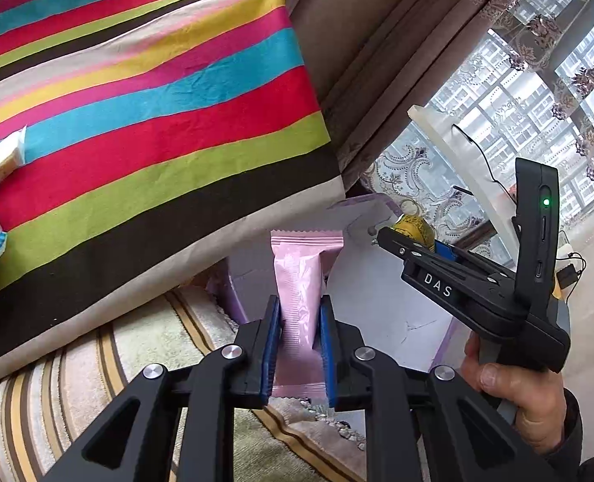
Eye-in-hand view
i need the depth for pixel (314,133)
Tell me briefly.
That's 303 millimetres.
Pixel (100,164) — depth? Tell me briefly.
I'd say 172 millimetres.
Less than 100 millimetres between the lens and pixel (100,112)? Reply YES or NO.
NO
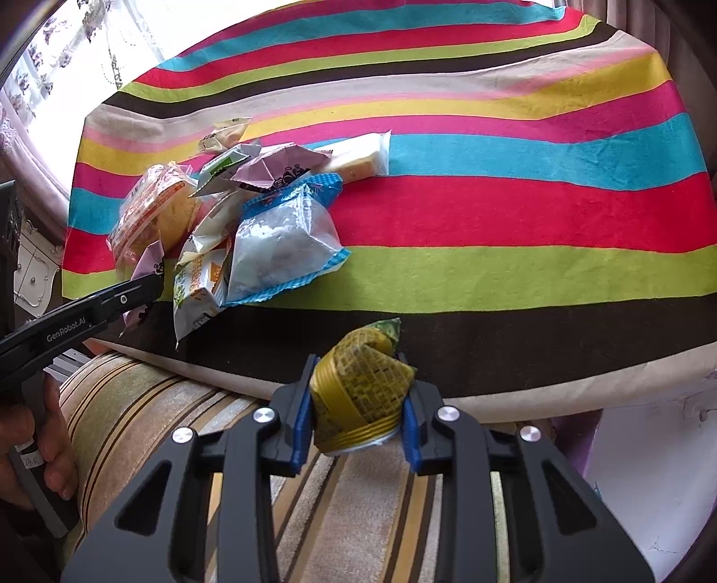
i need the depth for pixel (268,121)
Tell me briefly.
That's 293 millimetres.
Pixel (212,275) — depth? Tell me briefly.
I'd say 146 millimetres.
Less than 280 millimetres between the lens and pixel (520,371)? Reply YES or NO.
YES
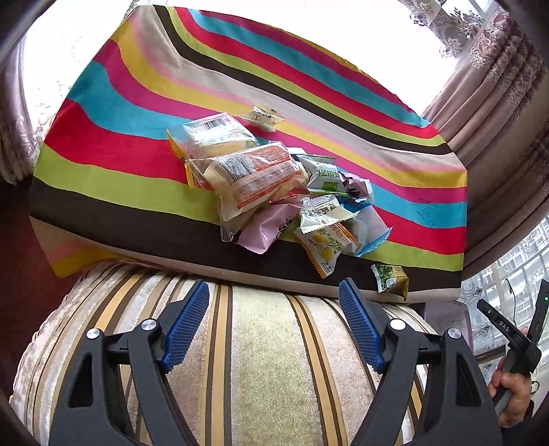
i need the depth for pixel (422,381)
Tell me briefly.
That's 113 millimetres.
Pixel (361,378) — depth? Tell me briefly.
I'd say 119 millimetres.
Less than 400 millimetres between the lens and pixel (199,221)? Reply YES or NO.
YES
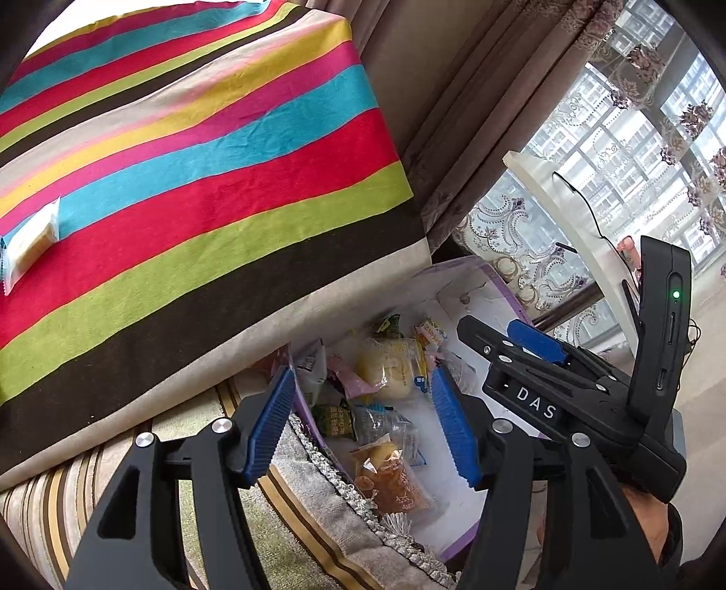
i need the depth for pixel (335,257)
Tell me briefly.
That's 228 millimetres.
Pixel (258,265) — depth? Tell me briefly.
I'd say 195 millimetres.
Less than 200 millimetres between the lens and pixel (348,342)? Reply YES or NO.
NO
